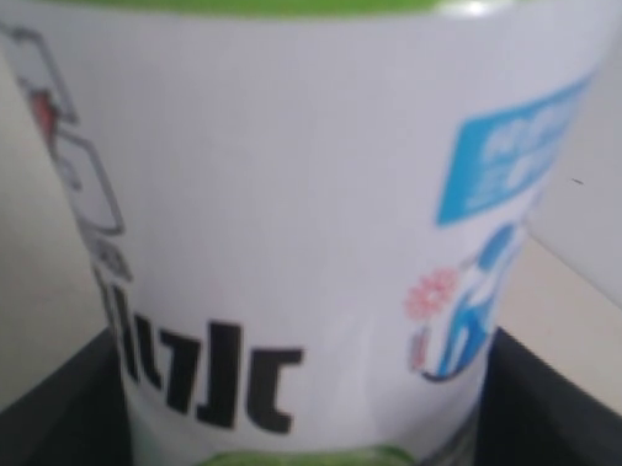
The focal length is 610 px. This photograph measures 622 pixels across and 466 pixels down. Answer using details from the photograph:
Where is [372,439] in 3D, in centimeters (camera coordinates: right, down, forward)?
(0.8, 2.5, 7.7)

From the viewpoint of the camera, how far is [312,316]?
2.79 inches

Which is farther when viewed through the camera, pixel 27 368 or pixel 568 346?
pixel 568 346

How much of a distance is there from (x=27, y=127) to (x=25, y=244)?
0.07 meters

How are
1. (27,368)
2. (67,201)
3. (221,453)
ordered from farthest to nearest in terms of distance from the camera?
(67,201), (27,368), (221,453)

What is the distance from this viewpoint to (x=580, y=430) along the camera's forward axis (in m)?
0.08

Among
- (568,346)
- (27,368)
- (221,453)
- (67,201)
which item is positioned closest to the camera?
(221,453)

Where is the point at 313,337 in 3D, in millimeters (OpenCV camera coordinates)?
(0, 12, 72)

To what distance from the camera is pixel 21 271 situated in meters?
0.20

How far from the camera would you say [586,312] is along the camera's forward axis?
1.145 ft

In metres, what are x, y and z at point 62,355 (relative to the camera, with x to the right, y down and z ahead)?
(-0.075, 0.037, 0.185)

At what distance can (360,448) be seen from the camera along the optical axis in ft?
0.25

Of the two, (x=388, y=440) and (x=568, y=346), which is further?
(x=568, y=346)

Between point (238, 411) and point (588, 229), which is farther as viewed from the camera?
point (588, 229)

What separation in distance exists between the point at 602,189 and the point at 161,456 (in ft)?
1.05

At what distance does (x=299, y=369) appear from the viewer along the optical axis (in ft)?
0.24

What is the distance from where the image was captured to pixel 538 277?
355 millimetres

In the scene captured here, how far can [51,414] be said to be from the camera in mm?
78

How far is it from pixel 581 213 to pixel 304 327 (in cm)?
32.5

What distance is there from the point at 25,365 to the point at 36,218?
61mm

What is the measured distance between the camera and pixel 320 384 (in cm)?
7.5

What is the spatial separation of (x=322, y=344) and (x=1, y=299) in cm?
15.2

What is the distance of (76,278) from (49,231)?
0.89 inches
